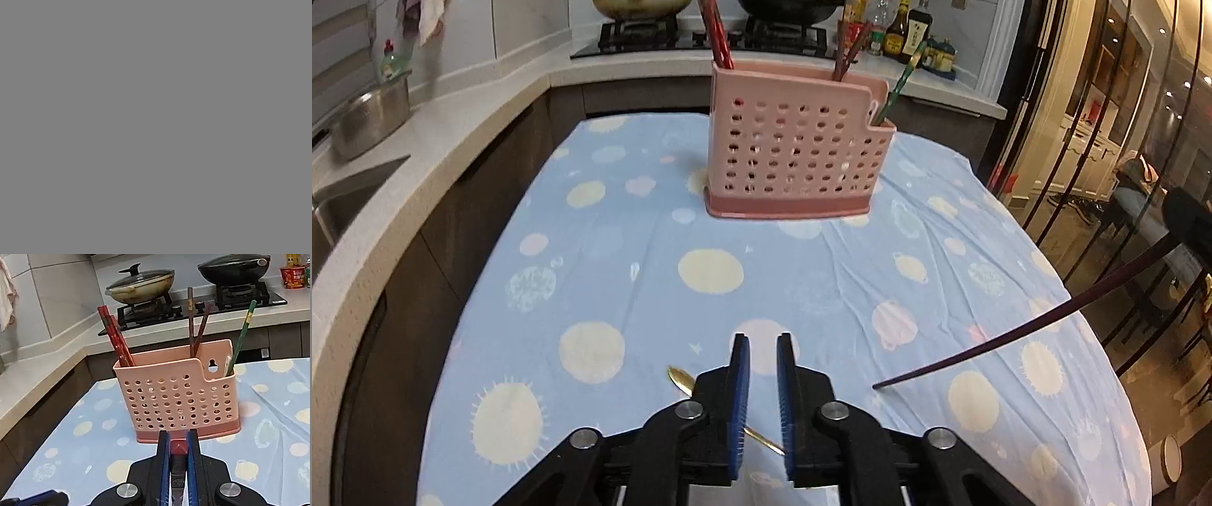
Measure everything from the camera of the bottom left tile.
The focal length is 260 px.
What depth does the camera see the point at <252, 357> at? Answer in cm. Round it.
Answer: 88
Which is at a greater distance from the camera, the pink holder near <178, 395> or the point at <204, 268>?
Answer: point at <204, 268>
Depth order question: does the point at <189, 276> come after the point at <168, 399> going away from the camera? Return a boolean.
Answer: True
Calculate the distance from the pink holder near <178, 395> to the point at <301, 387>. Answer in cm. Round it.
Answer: 27
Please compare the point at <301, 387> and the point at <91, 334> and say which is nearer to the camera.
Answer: point at <301, 387>
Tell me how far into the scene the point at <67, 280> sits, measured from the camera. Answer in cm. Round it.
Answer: 115
